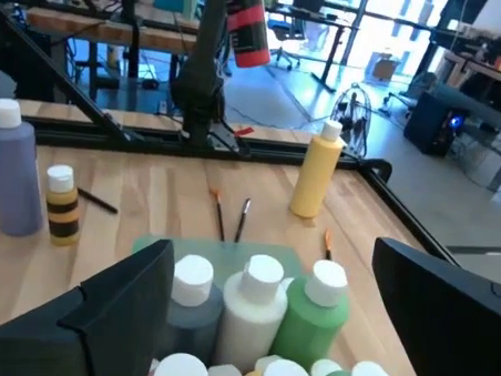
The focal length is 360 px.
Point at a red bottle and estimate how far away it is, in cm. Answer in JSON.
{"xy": [248, 30], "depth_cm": 31.8}
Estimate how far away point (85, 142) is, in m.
0.641
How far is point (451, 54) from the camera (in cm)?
349.8
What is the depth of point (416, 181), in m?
2.874
